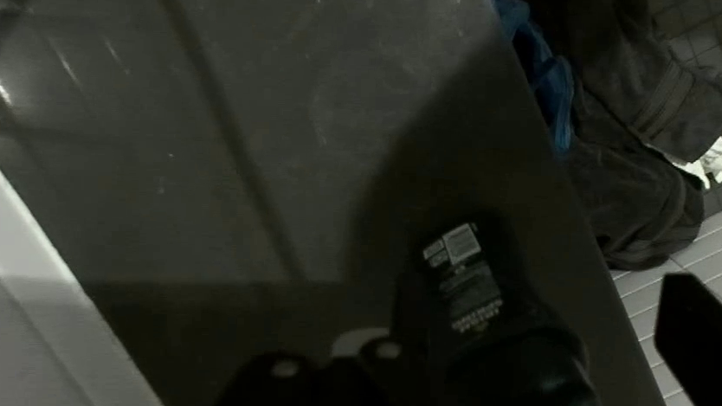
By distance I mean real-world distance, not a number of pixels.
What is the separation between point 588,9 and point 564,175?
0.924 metres

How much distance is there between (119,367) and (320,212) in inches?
4.52

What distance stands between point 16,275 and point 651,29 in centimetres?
110.1

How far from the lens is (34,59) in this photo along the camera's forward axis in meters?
0.270

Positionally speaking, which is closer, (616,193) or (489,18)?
(489,18)

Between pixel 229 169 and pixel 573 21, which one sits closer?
pixel 229 169

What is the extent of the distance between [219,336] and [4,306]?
0.084m

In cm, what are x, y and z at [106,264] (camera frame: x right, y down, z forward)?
(-11.0, 2.7, 29.2)

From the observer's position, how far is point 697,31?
3.771ft

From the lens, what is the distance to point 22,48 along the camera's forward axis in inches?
10.60

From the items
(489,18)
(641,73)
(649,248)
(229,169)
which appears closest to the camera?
(489,18)

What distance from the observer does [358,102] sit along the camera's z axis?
0.265 metres

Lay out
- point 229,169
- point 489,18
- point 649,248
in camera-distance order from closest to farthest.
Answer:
1. point 489,18
2. point 229,169
3. point 649,248

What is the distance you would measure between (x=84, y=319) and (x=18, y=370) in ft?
0.149

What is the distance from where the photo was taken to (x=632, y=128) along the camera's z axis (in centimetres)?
109.7

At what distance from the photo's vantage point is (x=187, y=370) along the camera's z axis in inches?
11.93

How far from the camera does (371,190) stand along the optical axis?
274 millimetres

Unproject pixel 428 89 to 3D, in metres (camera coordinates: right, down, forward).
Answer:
(0.028, -0.046, 0.262)

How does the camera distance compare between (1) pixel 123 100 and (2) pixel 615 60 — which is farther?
(2) pixel 615 60

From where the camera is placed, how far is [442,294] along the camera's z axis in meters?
0.210

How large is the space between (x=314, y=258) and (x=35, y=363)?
11.3 centimetres

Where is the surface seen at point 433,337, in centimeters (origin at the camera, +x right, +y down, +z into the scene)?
(2.2, 4.0, 18.7)

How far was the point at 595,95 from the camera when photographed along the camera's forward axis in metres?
1.103
